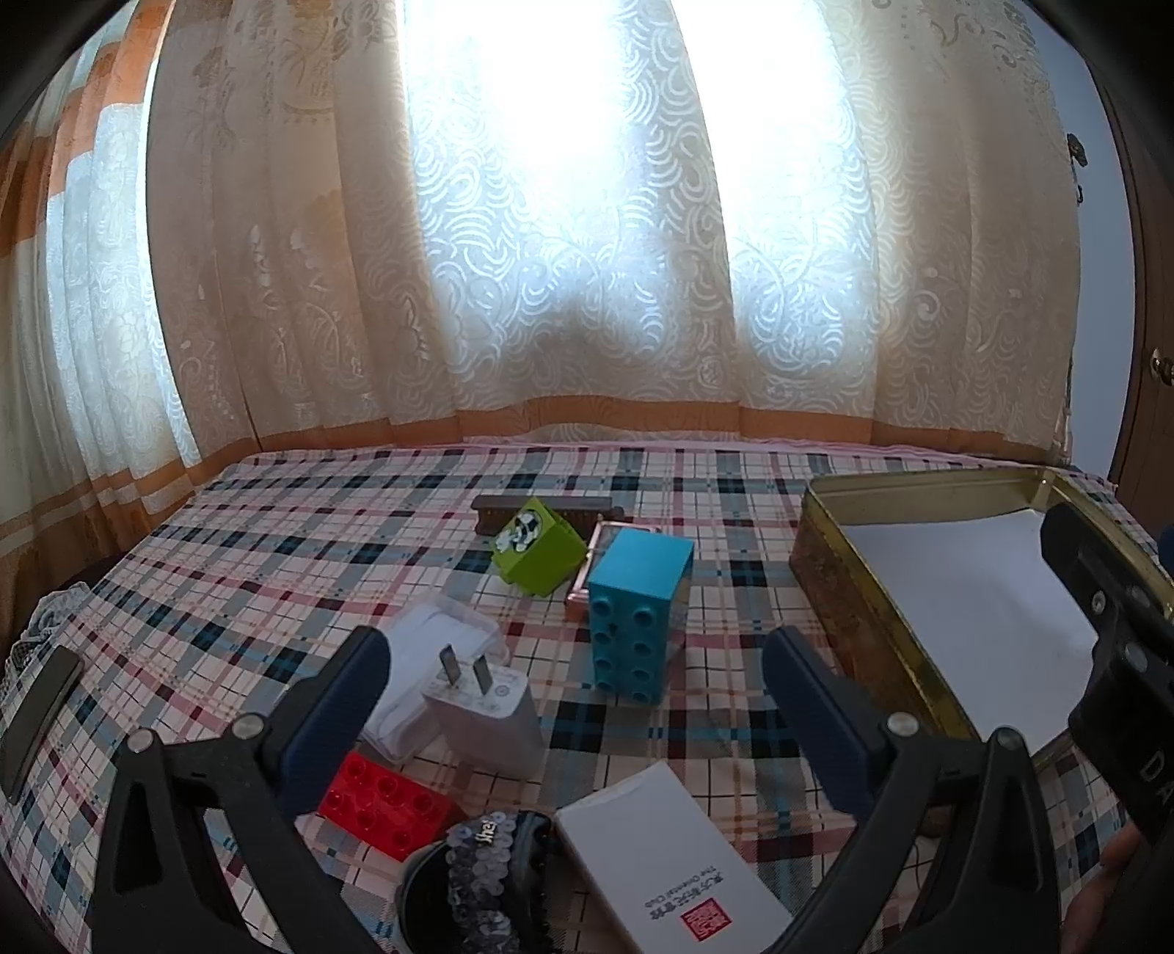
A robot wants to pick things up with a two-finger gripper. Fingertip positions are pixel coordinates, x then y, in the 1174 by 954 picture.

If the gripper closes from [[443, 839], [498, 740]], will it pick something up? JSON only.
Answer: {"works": false, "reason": "finger_hits_object"}

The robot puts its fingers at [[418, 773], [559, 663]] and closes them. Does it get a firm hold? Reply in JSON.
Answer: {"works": true}

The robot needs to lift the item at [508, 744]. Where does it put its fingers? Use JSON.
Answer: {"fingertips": [[467, 790], [510, 655]]}

